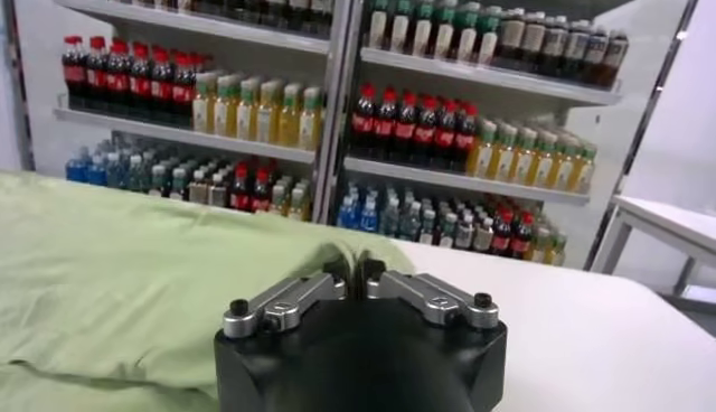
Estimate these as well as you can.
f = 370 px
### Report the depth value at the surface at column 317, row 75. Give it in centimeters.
About 151.7 cm

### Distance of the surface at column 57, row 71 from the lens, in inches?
About 50.9 in

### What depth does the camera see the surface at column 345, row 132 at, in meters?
About 1.188 m

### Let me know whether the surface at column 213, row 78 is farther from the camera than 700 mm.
Yes

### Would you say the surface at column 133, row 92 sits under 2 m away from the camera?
Yes

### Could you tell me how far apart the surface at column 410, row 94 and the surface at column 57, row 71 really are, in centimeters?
About 124.4 cm

